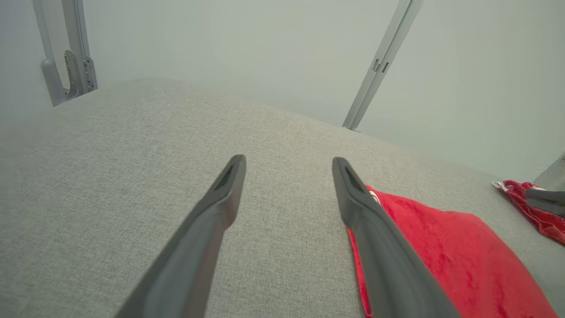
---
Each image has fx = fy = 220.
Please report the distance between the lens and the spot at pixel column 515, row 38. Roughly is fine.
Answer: 644 millimeters
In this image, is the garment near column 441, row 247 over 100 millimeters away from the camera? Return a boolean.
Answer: true
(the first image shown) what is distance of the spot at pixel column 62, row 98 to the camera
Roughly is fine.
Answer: 669 millimeters
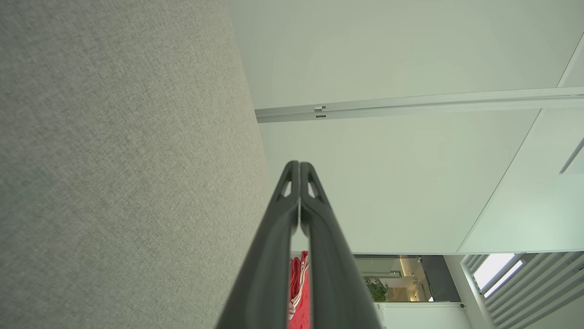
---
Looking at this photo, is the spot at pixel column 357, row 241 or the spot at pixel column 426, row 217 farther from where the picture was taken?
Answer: the spot at pixel column 357, row 241
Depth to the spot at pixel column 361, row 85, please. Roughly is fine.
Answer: 688 millimeters
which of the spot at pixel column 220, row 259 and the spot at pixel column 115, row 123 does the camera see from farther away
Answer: the spot at pixel column 220, row 259
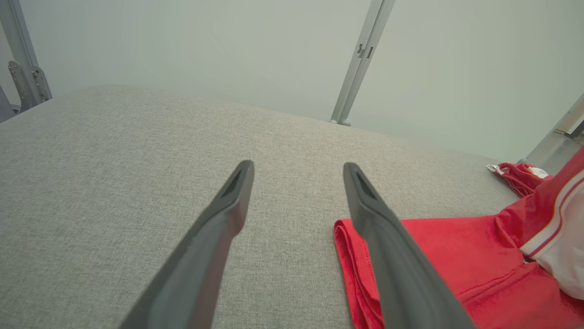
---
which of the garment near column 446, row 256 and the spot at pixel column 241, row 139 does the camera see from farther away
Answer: the spot at pixel column 241, row 139
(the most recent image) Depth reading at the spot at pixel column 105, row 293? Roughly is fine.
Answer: 147 millimeters
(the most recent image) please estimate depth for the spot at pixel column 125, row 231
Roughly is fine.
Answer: 182 millimeters
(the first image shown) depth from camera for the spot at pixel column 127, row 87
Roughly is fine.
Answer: 383 millimeters
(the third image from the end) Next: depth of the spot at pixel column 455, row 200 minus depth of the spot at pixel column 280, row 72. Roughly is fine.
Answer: -369 millimeters
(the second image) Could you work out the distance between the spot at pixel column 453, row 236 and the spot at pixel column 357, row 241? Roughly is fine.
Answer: 501 millimeters
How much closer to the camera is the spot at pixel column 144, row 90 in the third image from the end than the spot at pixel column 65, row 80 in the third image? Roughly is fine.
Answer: 265 millimeters
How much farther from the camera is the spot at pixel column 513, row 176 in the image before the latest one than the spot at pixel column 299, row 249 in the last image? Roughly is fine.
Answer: 668 millimeters
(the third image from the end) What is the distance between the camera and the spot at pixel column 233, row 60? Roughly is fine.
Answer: 705 millimeters
